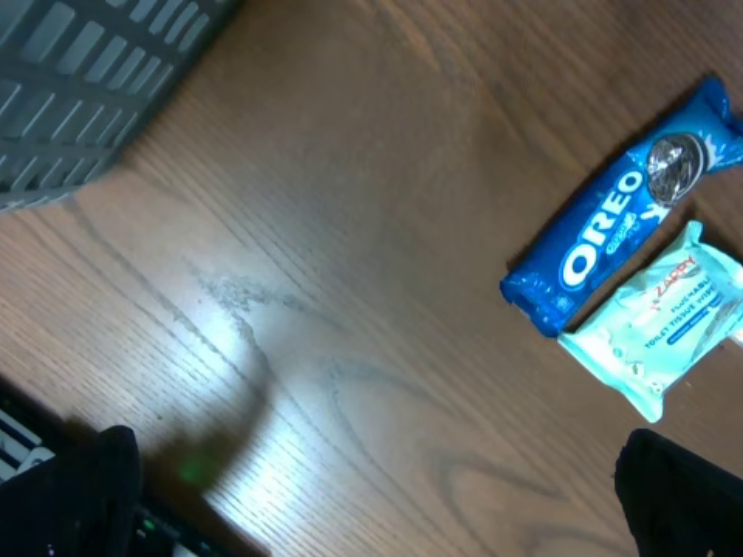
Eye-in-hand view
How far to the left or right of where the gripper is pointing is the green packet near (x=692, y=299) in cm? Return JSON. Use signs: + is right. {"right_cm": 20.5}
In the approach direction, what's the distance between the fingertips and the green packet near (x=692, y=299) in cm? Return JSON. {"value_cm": 21.4}
